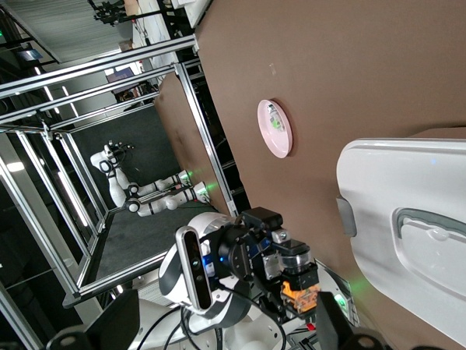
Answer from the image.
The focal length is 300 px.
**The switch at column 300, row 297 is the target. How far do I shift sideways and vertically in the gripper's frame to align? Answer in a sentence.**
The alignment correction needed for the switch at column 300, row 297 in the end effector's frame is 3 inches right and 3 inches down.

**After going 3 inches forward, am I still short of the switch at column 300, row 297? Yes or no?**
yes

